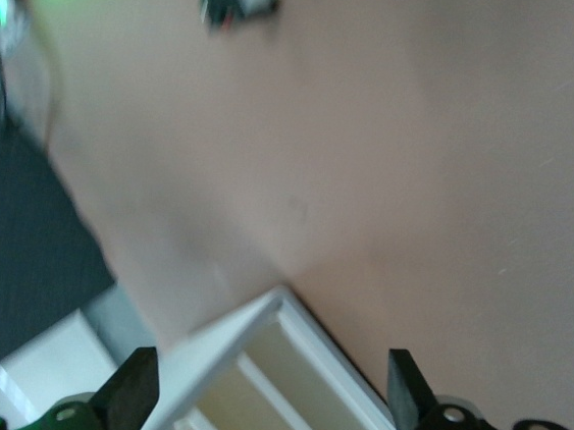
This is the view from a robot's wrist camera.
Estimate depth: the spot at pixel column 437, row 182. Measure in mm. A rough figure will do.

268

From where the camera is, is the spot at pixel column 334, row 311 the more distant one compared to the spot at pixel column 532, row 202? True or false?

True.

The spot at pixel column 293, row 45: less than 420 millimeters from camera? True or false?

True.

Along the viewing direction, how far away is the spot at pixel column 566, row 208 in mm? A rough figure will do.

226

Please tell me the depth of the spot at pixel column 520, row 356 as seen from the camera. Measure in mm. A rough figure will do.

294

